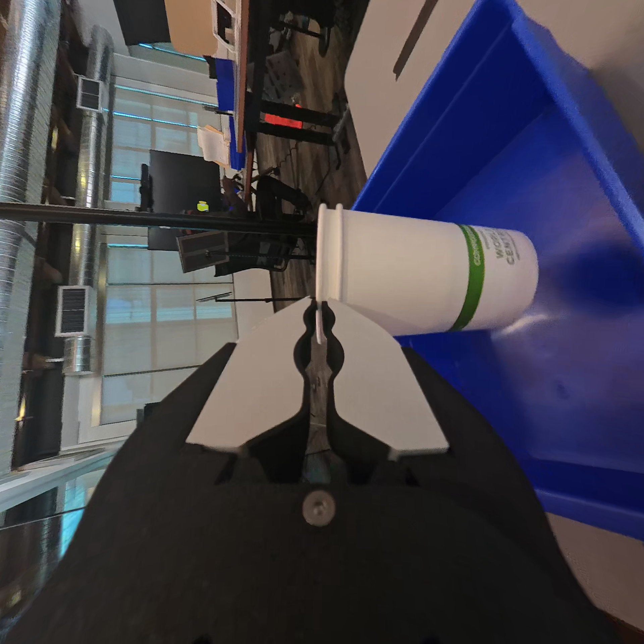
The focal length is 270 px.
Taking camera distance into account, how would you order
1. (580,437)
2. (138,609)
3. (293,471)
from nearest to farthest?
(138,609) → (580,437) → (293,471)

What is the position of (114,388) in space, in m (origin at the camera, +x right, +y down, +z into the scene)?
(-3.169, 1.015, 4.121)

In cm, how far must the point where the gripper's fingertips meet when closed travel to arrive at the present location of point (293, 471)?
69.3

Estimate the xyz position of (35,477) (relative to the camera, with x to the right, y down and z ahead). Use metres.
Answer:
(-2.299, 1.244, 2.167)

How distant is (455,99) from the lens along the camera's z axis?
19.6 cm

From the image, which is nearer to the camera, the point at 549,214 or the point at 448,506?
the point at 448,506

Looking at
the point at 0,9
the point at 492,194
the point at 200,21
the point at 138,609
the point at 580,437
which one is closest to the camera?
the point at 138,609

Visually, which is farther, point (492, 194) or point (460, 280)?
point (492, 194)

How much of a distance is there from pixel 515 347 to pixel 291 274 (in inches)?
151.68

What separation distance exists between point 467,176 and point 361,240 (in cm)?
20.1

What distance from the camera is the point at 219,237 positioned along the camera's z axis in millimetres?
1690

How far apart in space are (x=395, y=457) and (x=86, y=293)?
4.71 meters

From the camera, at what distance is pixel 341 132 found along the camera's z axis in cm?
217.1

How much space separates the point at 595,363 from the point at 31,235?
400.0 centimetres

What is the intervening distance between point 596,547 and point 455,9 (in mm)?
500

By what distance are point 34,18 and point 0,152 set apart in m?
1.88

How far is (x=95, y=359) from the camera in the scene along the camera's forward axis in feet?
13.31

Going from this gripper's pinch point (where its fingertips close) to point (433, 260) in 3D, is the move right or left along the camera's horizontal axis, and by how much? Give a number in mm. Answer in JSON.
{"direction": "right", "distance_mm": 61}

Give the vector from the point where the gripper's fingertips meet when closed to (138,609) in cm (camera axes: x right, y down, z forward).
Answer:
(-2.5, 5.0, -10.5)

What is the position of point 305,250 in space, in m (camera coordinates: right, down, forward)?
(-0.189, -0.820, 3.080)

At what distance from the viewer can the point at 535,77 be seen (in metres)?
0.19

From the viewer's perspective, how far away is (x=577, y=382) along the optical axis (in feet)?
0.65

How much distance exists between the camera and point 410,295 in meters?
0.15

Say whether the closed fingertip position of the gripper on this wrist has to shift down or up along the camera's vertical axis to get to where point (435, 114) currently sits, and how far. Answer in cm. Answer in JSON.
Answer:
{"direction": "up", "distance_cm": 14.9}

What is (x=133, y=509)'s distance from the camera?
5.1 cm

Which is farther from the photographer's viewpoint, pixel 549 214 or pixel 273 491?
pixel 549 214

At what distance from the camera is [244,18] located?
1.20m
